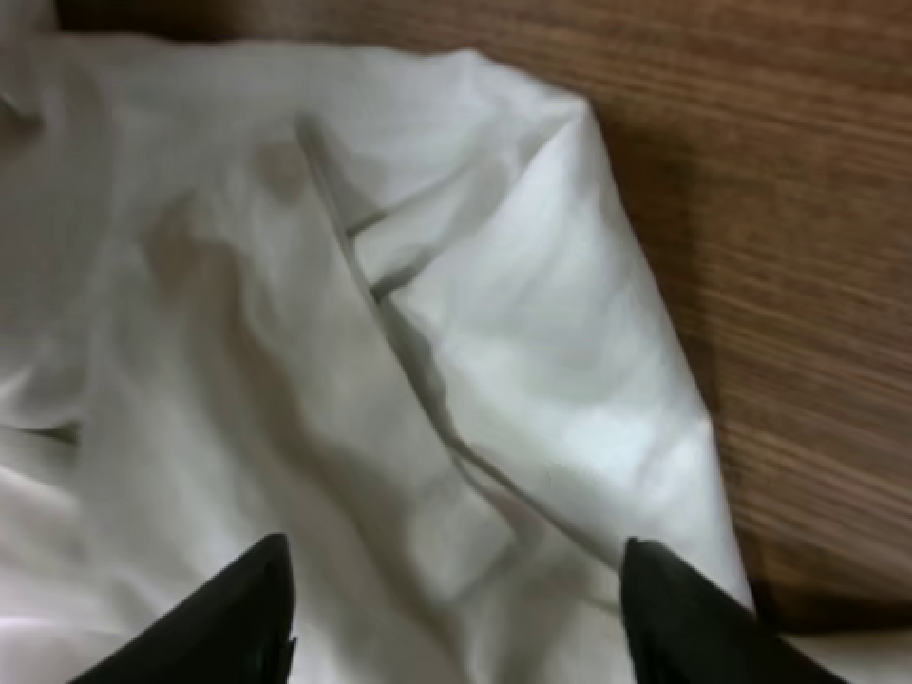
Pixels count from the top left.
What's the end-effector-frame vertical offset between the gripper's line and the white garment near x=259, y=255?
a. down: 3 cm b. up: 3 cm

b

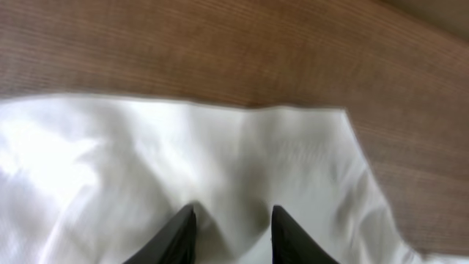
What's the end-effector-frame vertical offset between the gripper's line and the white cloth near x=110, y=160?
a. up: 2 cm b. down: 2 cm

a

